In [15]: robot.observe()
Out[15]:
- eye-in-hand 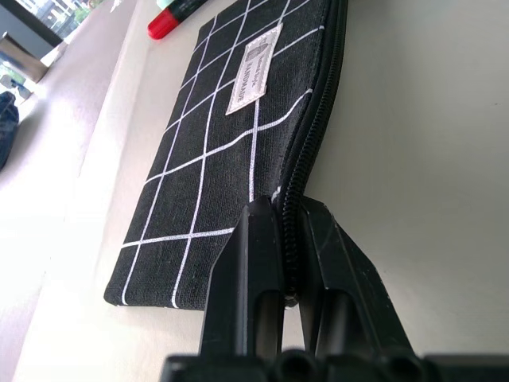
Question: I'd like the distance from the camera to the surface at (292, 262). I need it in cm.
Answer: about 7.5 centimeters

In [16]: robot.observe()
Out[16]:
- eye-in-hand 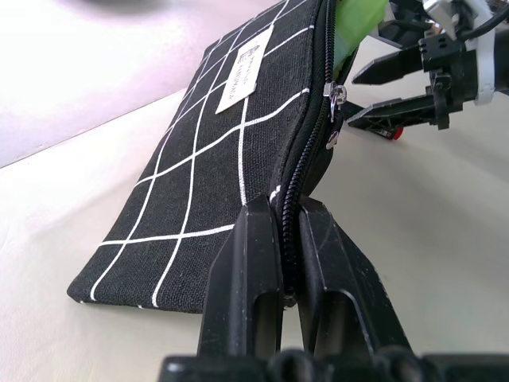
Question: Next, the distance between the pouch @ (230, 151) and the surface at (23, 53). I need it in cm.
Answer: about 24.5 centimeters

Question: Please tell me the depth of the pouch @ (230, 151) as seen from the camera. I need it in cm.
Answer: about 14.6 centimeters

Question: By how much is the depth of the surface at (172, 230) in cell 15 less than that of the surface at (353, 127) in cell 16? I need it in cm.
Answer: 16.8 centimeters

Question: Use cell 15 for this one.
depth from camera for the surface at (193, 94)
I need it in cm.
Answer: about 20.8 centimeters

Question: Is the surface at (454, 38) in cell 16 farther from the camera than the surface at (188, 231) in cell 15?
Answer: yes

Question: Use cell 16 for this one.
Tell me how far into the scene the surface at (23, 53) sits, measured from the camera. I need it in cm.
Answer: about 26.7 centimeters

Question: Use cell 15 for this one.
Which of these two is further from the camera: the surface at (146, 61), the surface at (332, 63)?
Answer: the surface at (146, 61)

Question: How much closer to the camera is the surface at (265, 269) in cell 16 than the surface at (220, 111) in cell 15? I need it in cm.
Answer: 10.4 centimeters

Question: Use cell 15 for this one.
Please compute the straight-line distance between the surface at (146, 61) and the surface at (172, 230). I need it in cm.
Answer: about 25.6 centimeters

